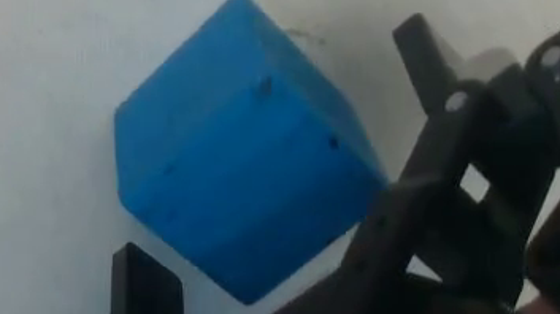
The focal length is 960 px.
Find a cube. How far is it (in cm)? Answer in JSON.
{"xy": [241, 164], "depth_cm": 23.1}
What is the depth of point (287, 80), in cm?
22.4
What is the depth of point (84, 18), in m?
0.257
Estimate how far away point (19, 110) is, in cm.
27.2
